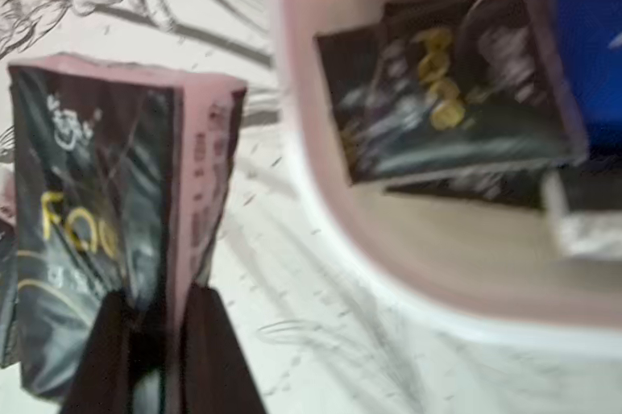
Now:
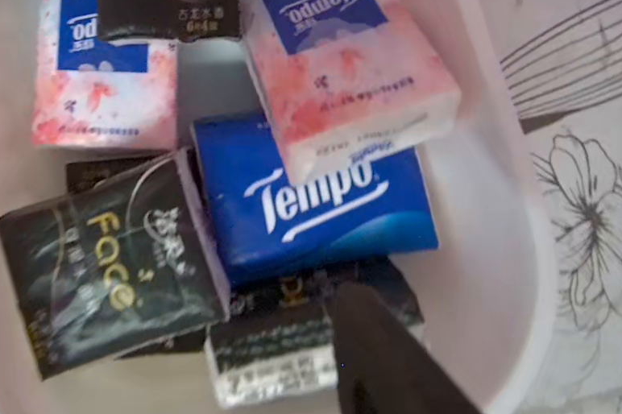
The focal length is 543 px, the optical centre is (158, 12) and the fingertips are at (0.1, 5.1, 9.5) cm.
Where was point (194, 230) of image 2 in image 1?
[541, 62]
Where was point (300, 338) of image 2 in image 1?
out of view
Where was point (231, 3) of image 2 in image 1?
out of view
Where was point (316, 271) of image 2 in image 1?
out of view
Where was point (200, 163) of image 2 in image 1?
[552, 5]
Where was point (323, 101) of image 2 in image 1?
out of view
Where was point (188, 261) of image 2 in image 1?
[532, 88]
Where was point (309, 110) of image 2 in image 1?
out of view
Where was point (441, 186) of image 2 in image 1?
out of view
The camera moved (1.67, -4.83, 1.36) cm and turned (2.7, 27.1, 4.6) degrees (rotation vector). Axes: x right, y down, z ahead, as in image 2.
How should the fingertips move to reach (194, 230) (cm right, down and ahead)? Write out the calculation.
Same point in image 1: (541, 62)
Lens distortion: small
With the camera's turn undone = (541, 62) rotated by (-2.7, -27.1, -4.6) degrees = (239, 61)
Parallax in y = 61 − 230 = -169 px
Pixels from centre = 61 − 12 = 49 px
Depth = (focal length × move down − pixels from centre × move ahead) / parallax = (543 × (-4.83) − 49 × 1.36) / (-169) = (-2622.69 − 66.64) / (-169) = -2689.33 / (-169) = 15.9 cm
Right of the camera ≈ 1.0 cm
Down from the camera ≈ 6.0 cm
Offset = (right, down, depth) − fingertips = (1.0, 6.0, 15.9) − (0.1, 5.1, 9.5) = (0.9, 0.9, 6.4) cm
Would the fingertips close on that exact spot? no
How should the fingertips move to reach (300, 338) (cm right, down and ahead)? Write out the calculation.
Same point in image 1: out of view, so can't triangulate
Estimated depth ≈ 16.2 cm
Right of the camera ≈ 4.2 cm
Down from the camera ≈ 9.1 cm
Offset = (right, down, depth) − fingertips = (4.2, 9.1, 16.2) − (0.1, 5.1, 9.5) = (4.1, 4.0, 6.7) cm
Would the fingertips close on that exact spot? no
